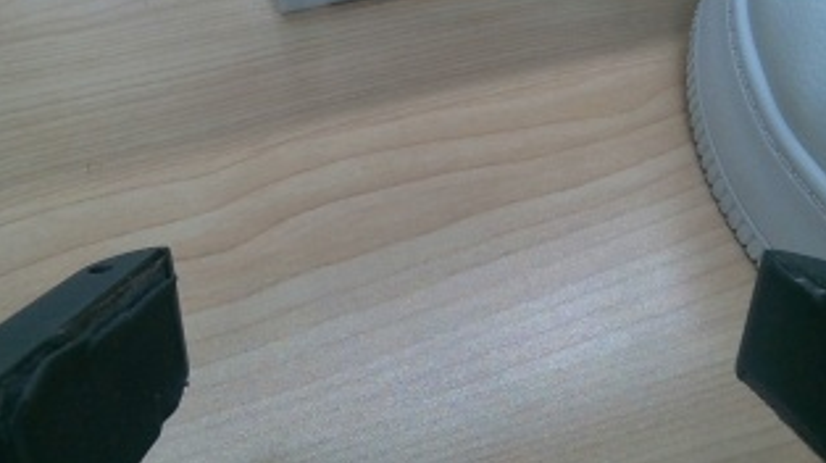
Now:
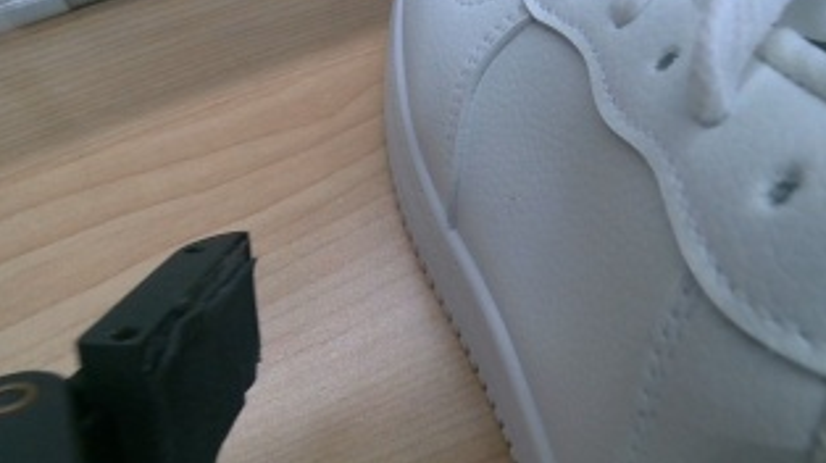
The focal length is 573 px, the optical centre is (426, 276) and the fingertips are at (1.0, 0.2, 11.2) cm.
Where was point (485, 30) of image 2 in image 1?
out of view
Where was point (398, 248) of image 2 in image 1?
[718, 238]
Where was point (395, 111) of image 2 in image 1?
[739, 99]
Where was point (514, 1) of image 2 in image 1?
out of view
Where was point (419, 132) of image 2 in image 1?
[798, 113]
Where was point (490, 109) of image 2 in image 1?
out of view
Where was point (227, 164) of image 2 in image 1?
[538, 140]
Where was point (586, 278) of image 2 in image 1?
out of view
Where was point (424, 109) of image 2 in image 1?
[820, 87]
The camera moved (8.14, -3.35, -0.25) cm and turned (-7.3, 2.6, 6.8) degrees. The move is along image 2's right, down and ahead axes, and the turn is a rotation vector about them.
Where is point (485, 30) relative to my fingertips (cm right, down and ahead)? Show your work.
In image 1: out of view, so can't triangulate
Estimated depth ≈ 12.2 cm
Right of the camera = (x - centre x) · depth / focal length = (485 - 426) · 12.2 / 573 = 1.3 cm
Down from the camera = (y - centre y) · depth / focal length = (30 - 276) · 12.2 / 573 = -5.2 cm
From the fingertips = (right, down, depth) - fingertips = (1.3, -5.2, 12.2) - (1.0, 0.2, 11.2) = (0.3, -5.4, 1.0) cm
Would closing now pinch that exact spot? no
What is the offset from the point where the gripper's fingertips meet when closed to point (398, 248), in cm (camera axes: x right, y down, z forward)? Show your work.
In image 1: (718, 238)
Lens distortion: small
With the camera's turn undone = (718, 238) rotated by (7.3, -2.6, -6.8) degrees = (681, 132)
Parallax in x = 681 - 398 = 283 px
Pixels from centre = 681 - 426 = 255 px
Depth = (focal length · move right - pixels from centre · move ahead) / parallax = (573 · 8.14 - 255 · (-0.25)) / 283 = (4664.22 - (-63.75)) / 283 = 4727.97 / 283 = 16.7 cm
Right of the camera = (x - centre x) · depth / focal length = (398 - 426) · 16.7 / 573 = -0.8 cm
Down from the camera = (y - centre y) · depth / focal length = (248 - 276) · 16.7 / 573 = -0.8 cm
From the fingertips = (right, down, depth) - fingertips = (-0.8, -0.8, 16.7) - (1.0, 0.2, 11.2) = (-1.8, -1.0, 5.5) cm
Would closing now pinch that exact spot? no
